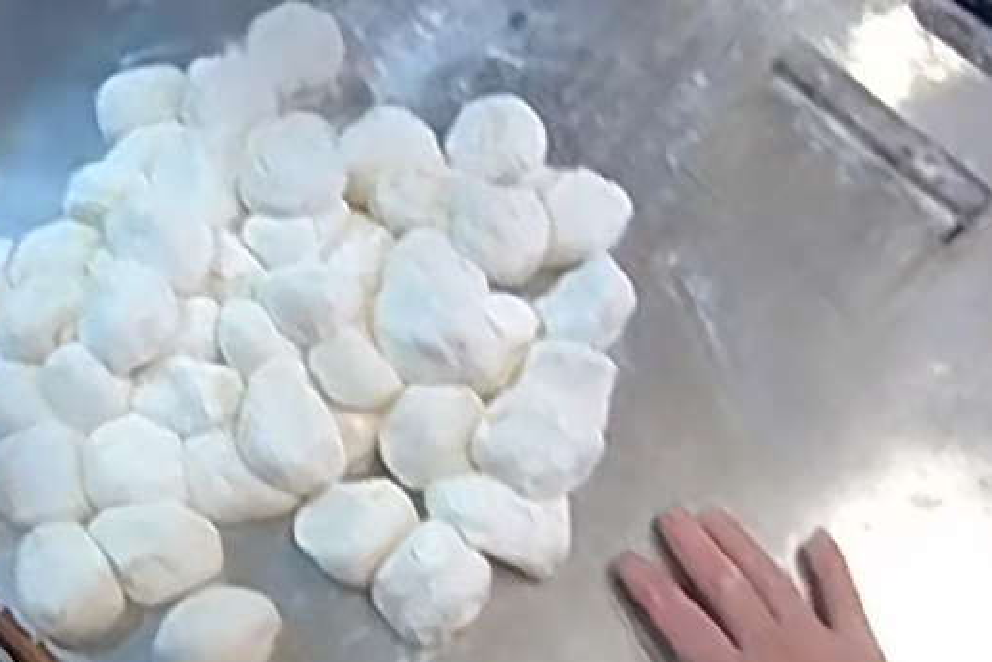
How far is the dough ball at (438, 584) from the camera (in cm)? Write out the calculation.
Opposite edges: (470, 545), (392, 631)
Real size ≈ 5.7 cm
Apparent size = √((470 − 392)² + (631 − 545)²) = 116 px
Focal length ≈ 1280 px
Depth = focal length × real size ÷ apparent size = 1280 × 5.7 ÷ 116 = 62.9 cm
